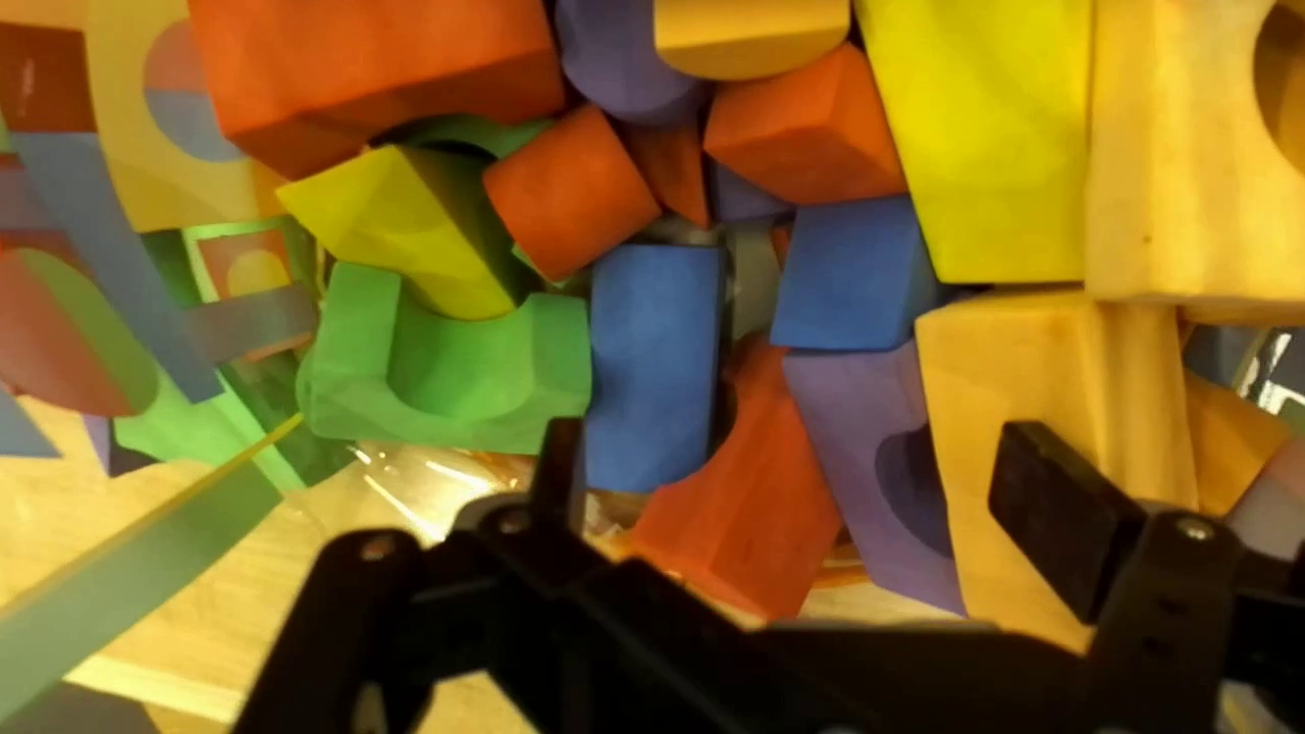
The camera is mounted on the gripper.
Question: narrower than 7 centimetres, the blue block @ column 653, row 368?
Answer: Yep.

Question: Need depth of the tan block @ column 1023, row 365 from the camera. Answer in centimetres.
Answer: 15.1 centimetres.

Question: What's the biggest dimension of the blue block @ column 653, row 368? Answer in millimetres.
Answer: 67 millimetres.

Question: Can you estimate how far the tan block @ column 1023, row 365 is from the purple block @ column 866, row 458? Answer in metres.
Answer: 0.048 metres.

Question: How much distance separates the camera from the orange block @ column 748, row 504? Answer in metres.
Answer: 0.192 metres.

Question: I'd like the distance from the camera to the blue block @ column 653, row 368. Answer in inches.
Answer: 8.0 inches.

